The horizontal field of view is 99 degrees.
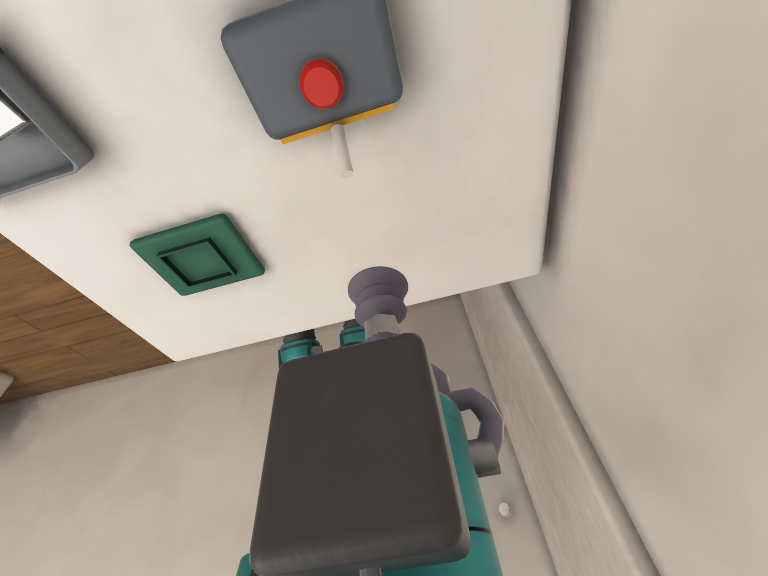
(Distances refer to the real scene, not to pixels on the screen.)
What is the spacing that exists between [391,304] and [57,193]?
45.7 centimetres

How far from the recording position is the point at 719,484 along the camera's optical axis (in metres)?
0.283

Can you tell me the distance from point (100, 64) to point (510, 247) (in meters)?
0.495

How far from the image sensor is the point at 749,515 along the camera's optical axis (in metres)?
0.260

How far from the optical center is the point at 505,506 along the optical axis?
106.5 cm

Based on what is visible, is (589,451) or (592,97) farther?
(589,451)

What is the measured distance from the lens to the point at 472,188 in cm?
40.9

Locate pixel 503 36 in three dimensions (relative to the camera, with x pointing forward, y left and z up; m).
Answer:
(0.302, -0.110, 0.231)

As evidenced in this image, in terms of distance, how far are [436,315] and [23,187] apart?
1.564 metres

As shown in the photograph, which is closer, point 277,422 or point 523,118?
point 277,422

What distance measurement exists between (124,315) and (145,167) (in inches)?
10.74

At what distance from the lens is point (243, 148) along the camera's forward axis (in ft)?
1.153

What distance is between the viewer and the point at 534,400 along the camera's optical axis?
2.395 ft

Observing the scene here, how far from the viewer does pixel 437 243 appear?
46.5 cm

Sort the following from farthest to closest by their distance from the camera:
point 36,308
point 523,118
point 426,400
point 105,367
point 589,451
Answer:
point 105,367 → point 36,308 → point 589,451 → point 523,118 → point 426,400

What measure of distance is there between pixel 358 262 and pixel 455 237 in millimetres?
142

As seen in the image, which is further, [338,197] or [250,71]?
[338,197]

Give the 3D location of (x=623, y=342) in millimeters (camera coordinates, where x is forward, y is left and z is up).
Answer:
(376, -273, -62)

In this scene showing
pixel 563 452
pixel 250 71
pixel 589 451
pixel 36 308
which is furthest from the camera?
pixel 36 308

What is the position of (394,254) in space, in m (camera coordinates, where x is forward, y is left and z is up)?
(0.472, -0.015, 0.048)

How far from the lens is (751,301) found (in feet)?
0.705

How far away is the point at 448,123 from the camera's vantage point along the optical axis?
352mm

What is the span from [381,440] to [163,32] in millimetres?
380
